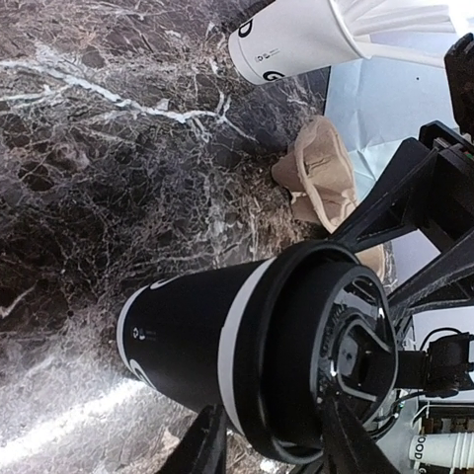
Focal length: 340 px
Projected onto the approach axis, the distance from the fingertips to the cup at (293, 37) comes to 0.220 meters.
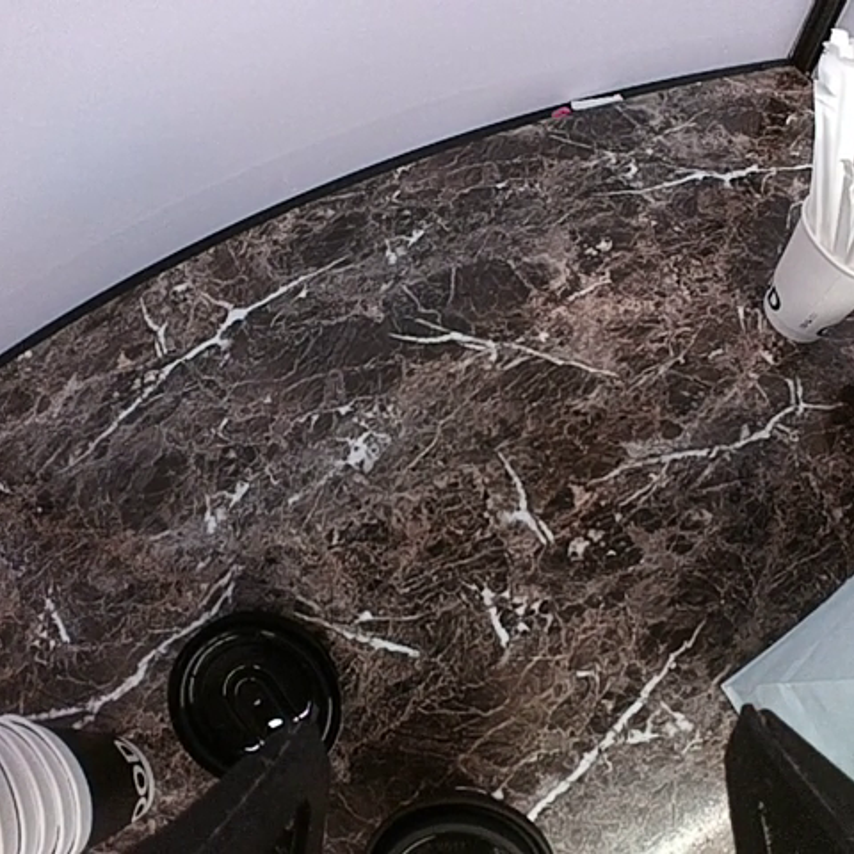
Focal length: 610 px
Projected onto the approach axis, the distance from the fingertips to the black lid at (251, 675) comes to 0.136 meters.
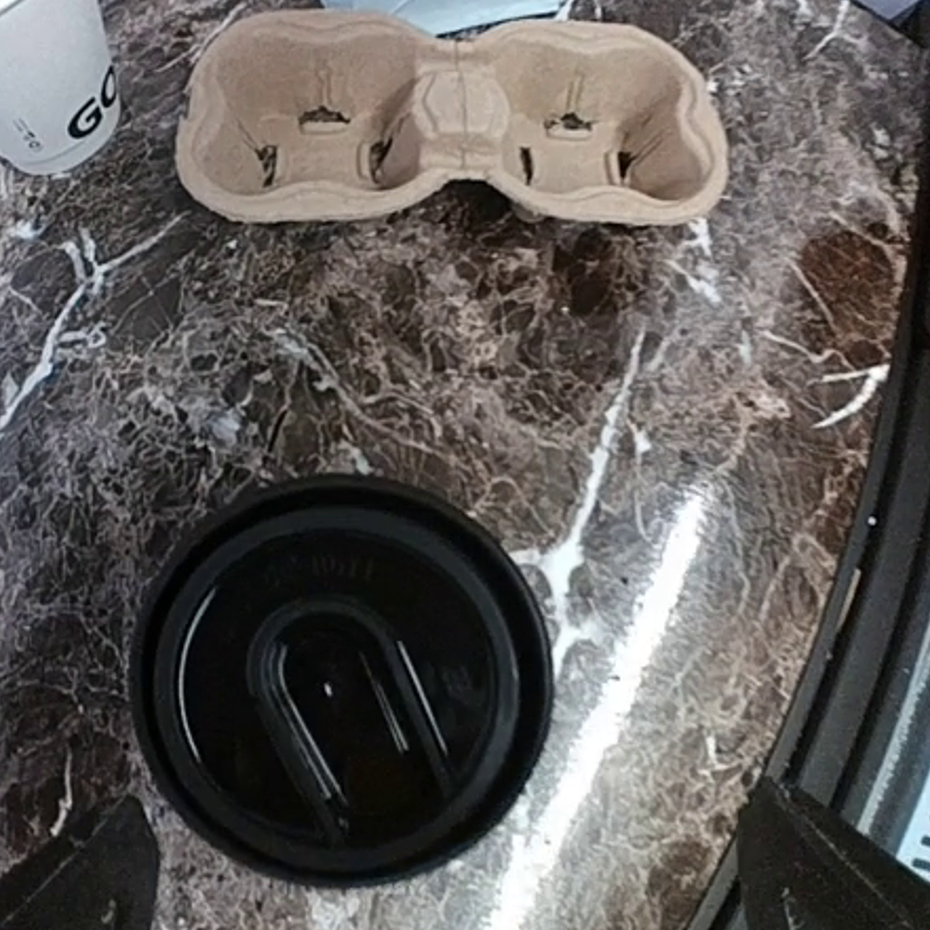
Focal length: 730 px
Projected onto the approach axis, the distance from the fingertips to the cup comes to 0.185 meters.
